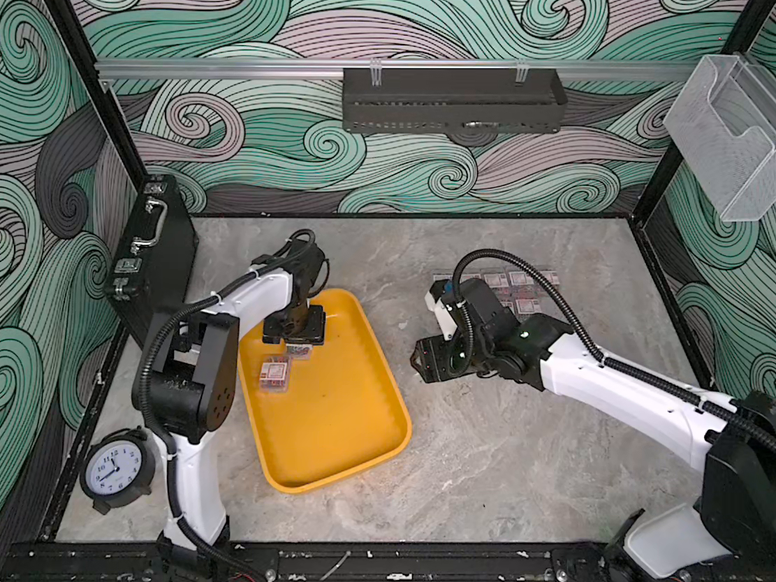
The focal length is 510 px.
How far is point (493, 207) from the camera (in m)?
1.258
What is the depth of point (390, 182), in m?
1.208
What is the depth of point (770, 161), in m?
0.749
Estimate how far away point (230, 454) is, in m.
0.871
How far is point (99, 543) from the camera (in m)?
0.784
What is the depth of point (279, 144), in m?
1.136
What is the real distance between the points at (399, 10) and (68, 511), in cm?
99.8
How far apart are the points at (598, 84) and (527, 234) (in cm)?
35.8
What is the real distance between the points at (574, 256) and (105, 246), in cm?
102.1
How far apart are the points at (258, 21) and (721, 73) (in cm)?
86.1
